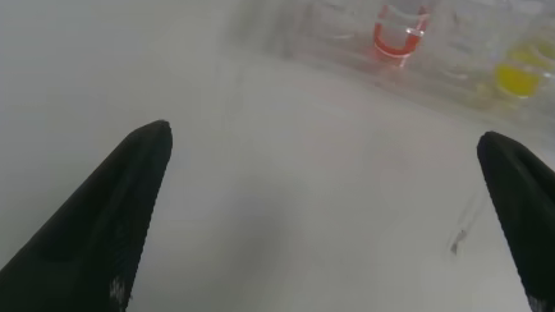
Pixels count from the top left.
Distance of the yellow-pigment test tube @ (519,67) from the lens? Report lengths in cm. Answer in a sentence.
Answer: Seen from the camera, the yellow-pigment test tube @ (519,67) lies at a depth of 22.0 cm.
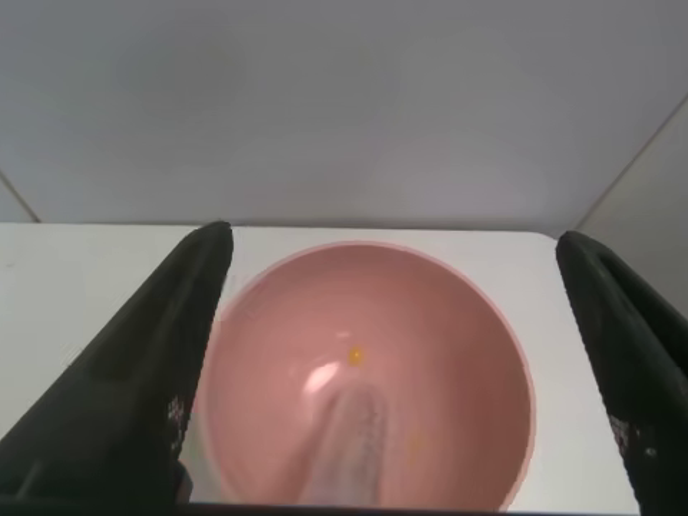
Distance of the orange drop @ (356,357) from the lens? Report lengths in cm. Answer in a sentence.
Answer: Seen from the camera, the orange drop @ (356,357) lies at a depth of 27.4 cm.
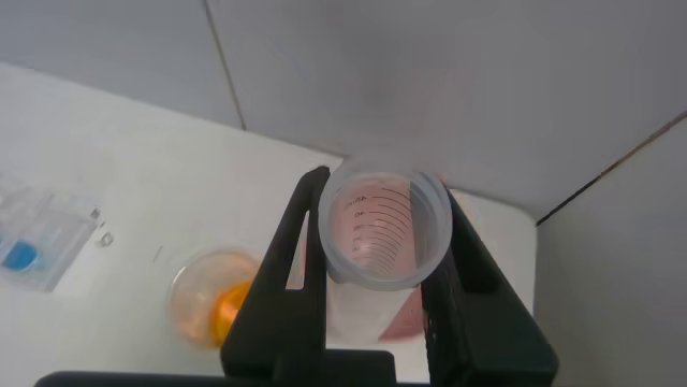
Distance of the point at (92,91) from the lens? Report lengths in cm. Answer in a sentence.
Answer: Seen from the camera, the point at (92,91) lies at a depth of 49.5 cm.
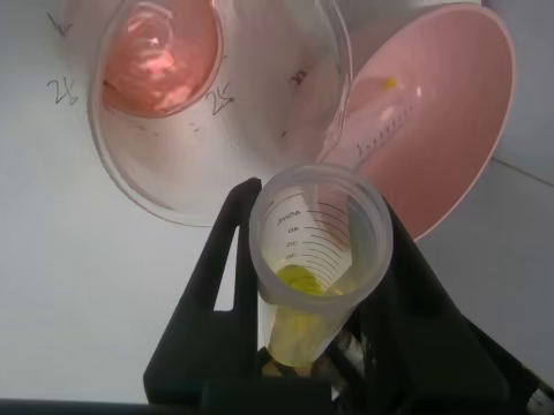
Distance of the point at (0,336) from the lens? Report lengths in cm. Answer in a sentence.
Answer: Seen from the camera, the point at (0,336) lies at a depth of 22.1 cm.
